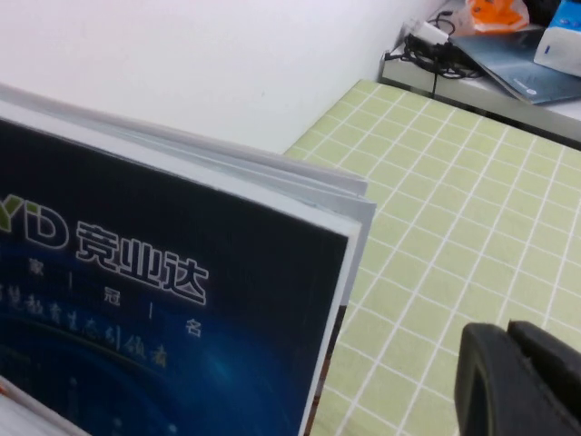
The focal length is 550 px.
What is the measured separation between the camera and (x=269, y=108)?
0.63 meters

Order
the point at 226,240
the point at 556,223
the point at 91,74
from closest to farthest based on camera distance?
1. the point at 226,240
2. the point at 91,74
3. the point at 556,223

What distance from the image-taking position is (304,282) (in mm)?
198

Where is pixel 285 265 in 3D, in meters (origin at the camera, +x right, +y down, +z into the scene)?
(-0.002, 0.015, 0.200)

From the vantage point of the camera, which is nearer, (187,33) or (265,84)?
(187,33)

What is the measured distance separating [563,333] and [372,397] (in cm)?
22.4

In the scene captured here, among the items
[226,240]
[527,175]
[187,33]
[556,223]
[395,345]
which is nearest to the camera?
[226,240]

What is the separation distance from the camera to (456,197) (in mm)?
729

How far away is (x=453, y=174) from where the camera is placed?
0.77 metres

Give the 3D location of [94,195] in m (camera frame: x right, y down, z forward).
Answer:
(-0.082, -0.012, 0.232)

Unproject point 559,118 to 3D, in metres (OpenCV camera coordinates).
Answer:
(0.404, -0.159, 0.843)

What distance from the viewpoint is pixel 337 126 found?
826 mm

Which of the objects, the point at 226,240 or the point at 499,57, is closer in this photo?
the point at 226,240

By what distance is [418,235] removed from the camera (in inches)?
26.12

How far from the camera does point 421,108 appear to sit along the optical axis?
0.90 metres

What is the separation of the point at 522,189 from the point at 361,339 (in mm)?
366

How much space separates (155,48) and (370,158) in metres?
0.41

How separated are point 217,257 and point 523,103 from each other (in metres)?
0.77

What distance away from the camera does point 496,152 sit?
32.48 inches

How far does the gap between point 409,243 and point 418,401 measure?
0.21 m

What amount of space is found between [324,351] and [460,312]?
1.331 ft

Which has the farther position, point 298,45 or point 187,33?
point 298,45

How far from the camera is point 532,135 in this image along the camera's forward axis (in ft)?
2.86
